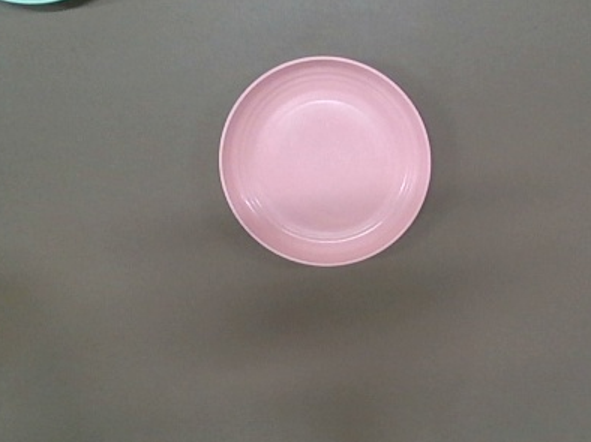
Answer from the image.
Prompt: If I'm looking through this camera, how far away is the pink plate at <324, 159>, in cm? Number only.
Response: 56.7

Prompt: Ignore everything else; how wide is the pink plate at <324, 159>, in cm? Number only.
Response: 19.9

